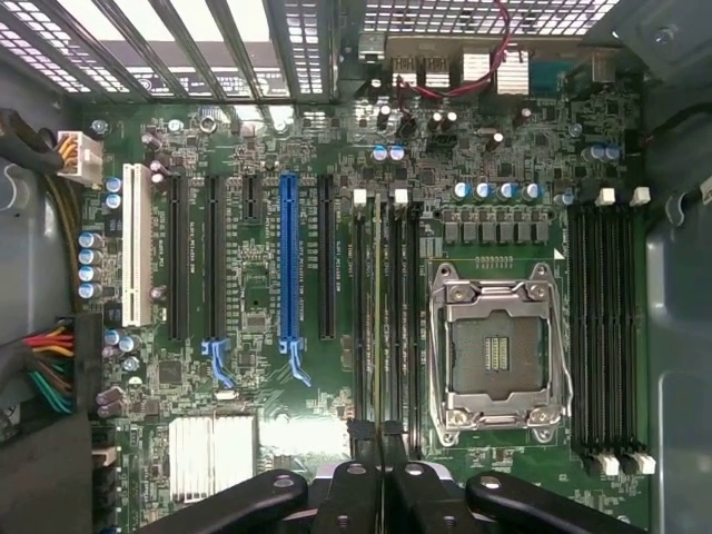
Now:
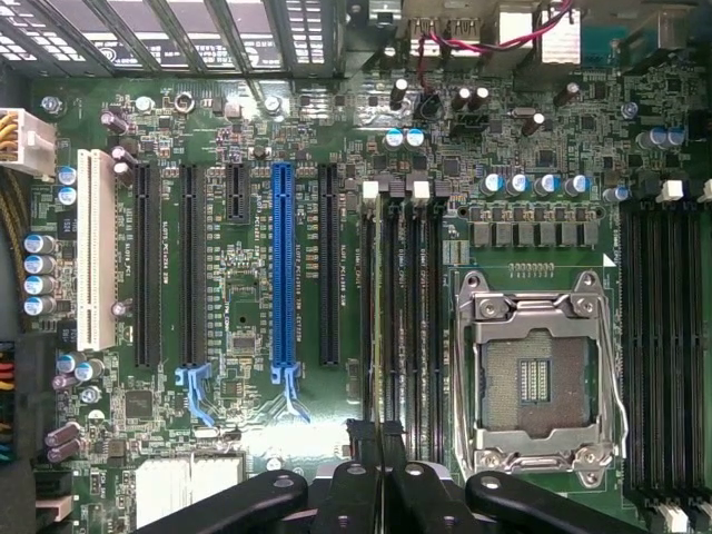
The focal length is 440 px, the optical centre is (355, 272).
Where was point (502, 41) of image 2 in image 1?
[465, 77]
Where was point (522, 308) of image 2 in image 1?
[485, 293]
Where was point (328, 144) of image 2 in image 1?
[326, 158]
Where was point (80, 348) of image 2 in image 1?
[125, 324]
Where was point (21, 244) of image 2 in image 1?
[76, 240]
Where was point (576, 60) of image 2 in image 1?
[525, 92]
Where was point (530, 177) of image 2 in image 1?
[492, 185]
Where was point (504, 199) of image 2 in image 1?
[471, 203]
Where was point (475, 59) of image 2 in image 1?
[446, 89]
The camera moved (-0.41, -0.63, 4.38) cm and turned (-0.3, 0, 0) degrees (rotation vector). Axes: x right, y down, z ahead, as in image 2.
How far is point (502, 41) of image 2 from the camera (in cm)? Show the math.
Match in image 1: (465, 77)
Lens distortion: small
Without the rotation = (465, 77) rotated by (0.3, 0, 0) degrees = (465, 74)
Shift in x = 465 − 502 = -37 px
Pixels from centre = 465 − 355 = 110 px
Depth = (focal length × move right − pixels from centre × move ahead) / shift = (440 × (-0.41) − 110 × 4.38) / (-37) = (-180.4 − 481.8) / (-37) = -662.2 / (-37) = 17.9 cm
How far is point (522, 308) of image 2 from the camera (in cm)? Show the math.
Match in image 1: (485, 293)
Lens distortion: small
Without the rotation = (485, 293) rotated by (0.3, 0, 0) degrees = (485, 291)
Shift in x = 485 − 522 = -37 px
Pixels from centre = 485 − 355 = 130 px
Depth = (focal length × move right − pixels from centre × move ahead) / shift = (440 × (-0.41) − 130 × 4.38) / (-37) = (-180.4 − 569.4) / (-37) = -749.8 / (-37) = 20.3 cm
